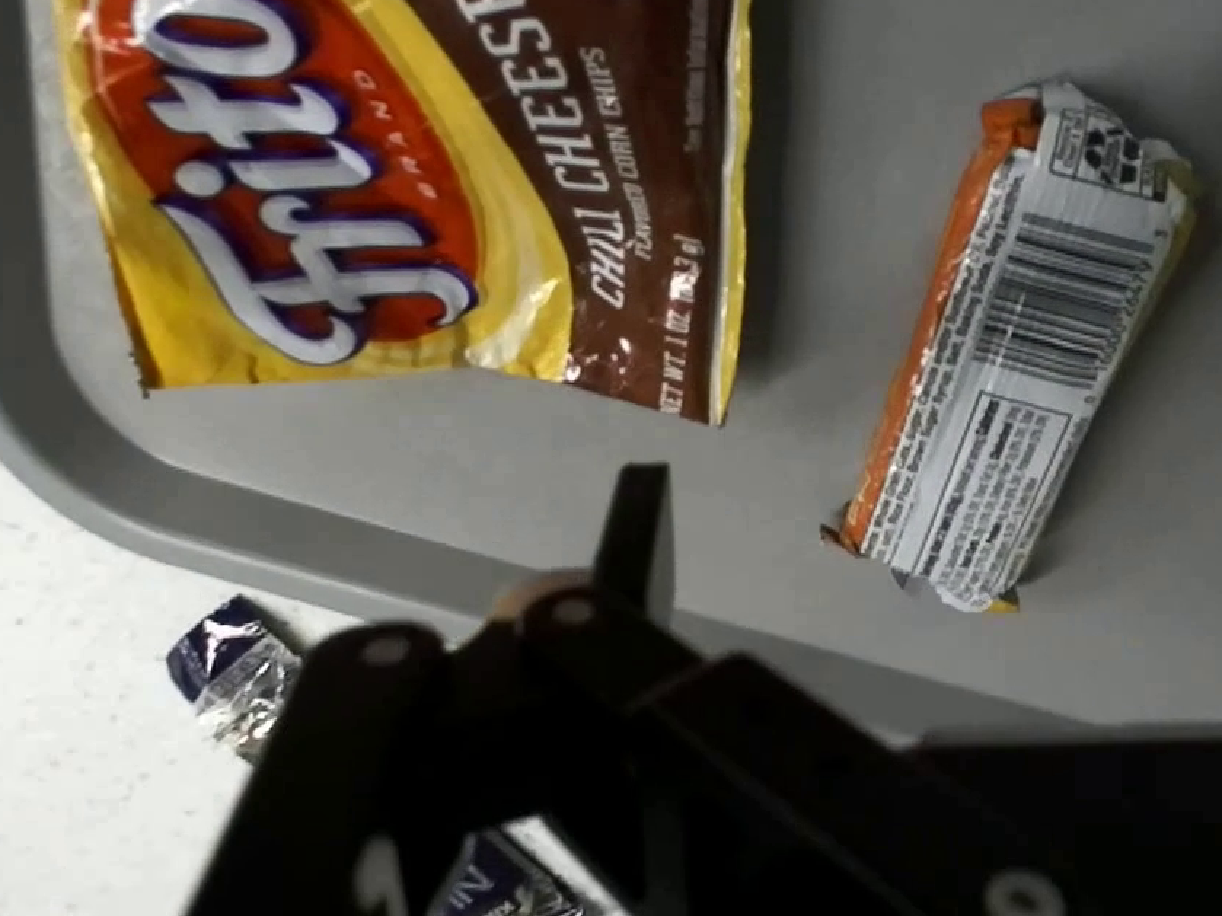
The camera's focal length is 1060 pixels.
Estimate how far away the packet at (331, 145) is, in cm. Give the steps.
Physical size ~ 12.0 cm
Edges: (77, 145), (744, 145)
Size in the image = 744 - 77 = 667 px
Distance = focal length * physical size / size in the image = 1060 * 12.0 / 667 = 19.1 cm
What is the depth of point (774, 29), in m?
0.210
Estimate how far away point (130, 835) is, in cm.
37.1
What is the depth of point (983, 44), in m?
0.207
